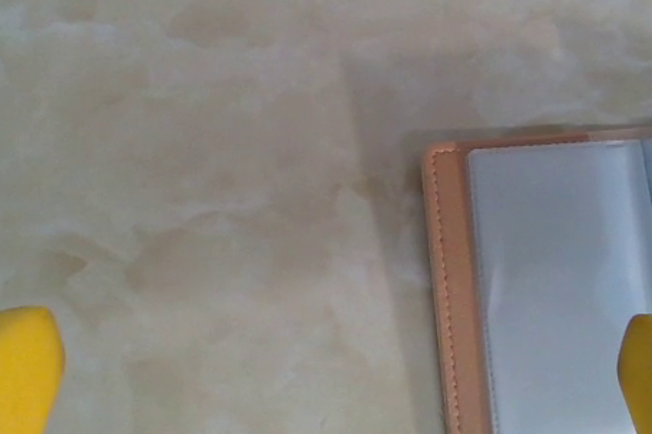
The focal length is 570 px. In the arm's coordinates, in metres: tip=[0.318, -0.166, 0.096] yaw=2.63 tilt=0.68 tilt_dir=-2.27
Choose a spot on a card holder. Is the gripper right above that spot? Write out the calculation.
Card holder: pixel (563, 237)
Going straight down, the gripper lands at: (299, 300)
Offset right in the picture ≈ 0.085 m
Offset up in the picture ≈ 0.019 m
Picture right, in the arm's axes = (cos(yaw), sin(yaw)) = (cos(2.63), sin(2.63)) = (-0.872, 0.490)
Picture up, in the arm's axes = (-sin(yaw), cos(yaw)) = (-0.490, -0.872)
Move = offset right × picture right + offset up × picture up = 0.085 × (-0.872, 0.490) + 0.019 × (-0.490, -0.872) = (-0.083, 0.025) m
Target = tip + move = (0.318, -0.166) + (-0.083, 0.025) = (0.235, -0.141) m
Length of the move = √((-0.083)² + 0.025²) = 0.087 m
Lined up (within 0.02 m)? 0.087 ≥ 0.02, so no
